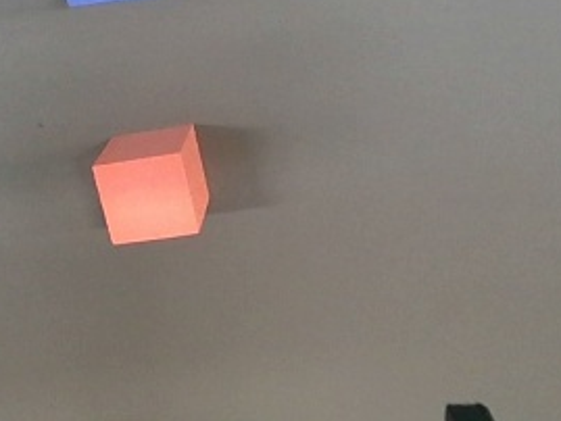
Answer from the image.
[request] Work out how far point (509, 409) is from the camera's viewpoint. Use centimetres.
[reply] 68.0 cm
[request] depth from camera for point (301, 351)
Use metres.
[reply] 0.663 m
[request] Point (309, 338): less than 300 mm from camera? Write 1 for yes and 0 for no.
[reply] 0
